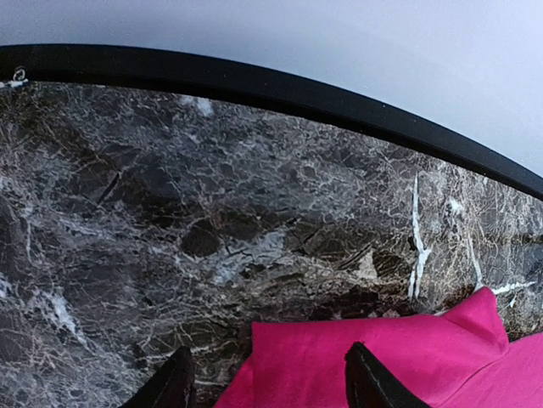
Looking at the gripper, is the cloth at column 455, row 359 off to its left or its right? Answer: right
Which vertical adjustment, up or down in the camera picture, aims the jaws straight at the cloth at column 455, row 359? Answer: down
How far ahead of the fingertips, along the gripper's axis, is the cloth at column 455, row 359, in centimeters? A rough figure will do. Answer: ~2 cm
